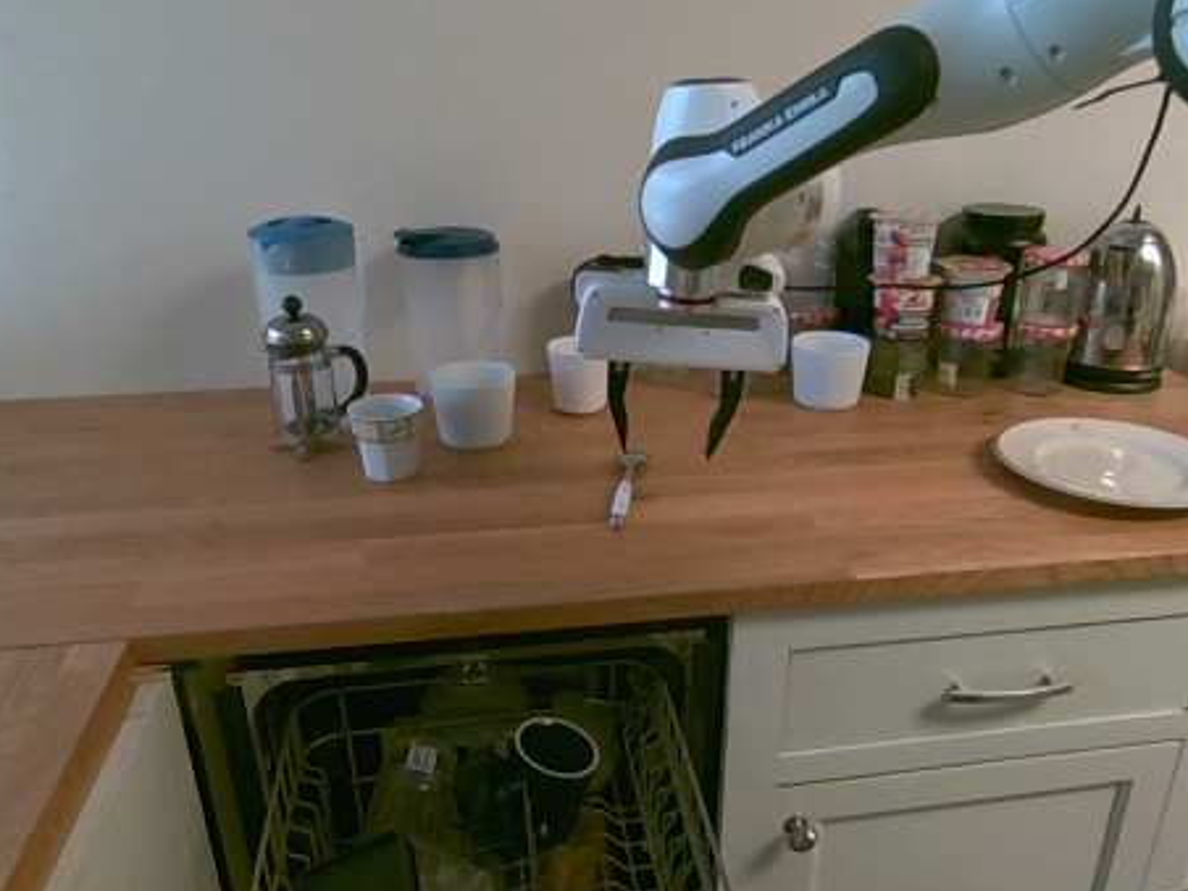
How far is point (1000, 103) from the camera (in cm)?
66.9
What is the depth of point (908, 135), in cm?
69.3
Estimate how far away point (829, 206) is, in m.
0.849
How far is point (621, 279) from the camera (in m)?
0.967
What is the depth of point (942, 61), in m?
0.660
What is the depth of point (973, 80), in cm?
65.9
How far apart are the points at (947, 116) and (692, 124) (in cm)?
25.2
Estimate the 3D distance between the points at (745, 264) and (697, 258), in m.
0.148
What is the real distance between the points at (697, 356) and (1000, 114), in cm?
37.1
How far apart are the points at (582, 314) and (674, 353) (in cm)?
9.4
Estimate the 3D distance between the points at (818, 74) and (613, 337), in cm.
34.1
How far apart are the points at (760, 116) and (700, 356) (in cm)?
29.1
